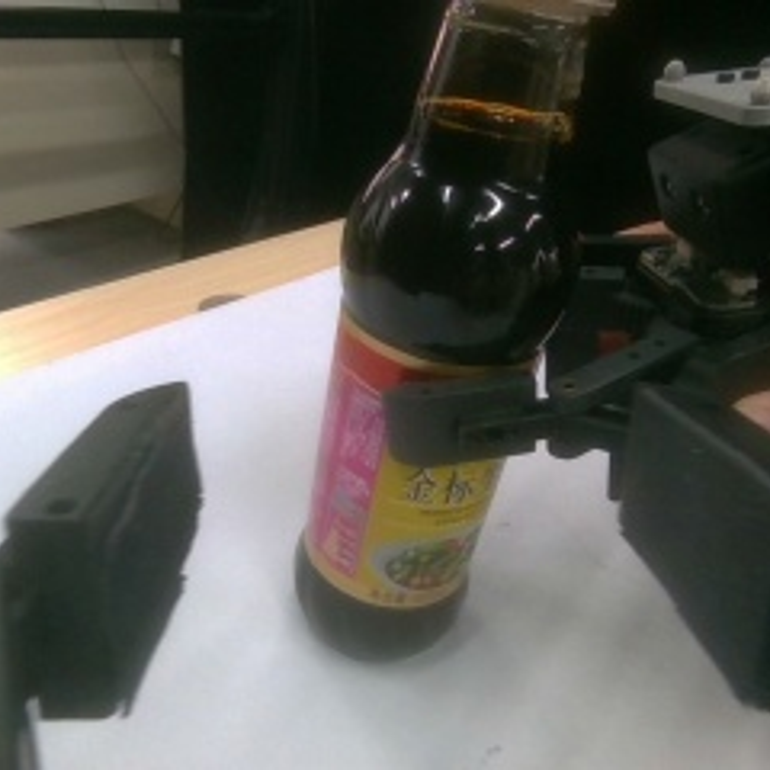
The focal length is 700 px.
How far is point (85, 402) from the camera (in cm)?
35.9
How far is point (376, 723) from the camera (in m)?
0.235
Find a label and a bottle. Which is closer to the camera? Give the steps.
Label: at (396, 514), depth ~ 20.8 cm
Bottle: at (460, 271), depth ~ 16.7 cm
Compare the depths: 16.7 < 20.8
Answer: bottle
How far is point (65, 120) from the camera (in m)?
1.522
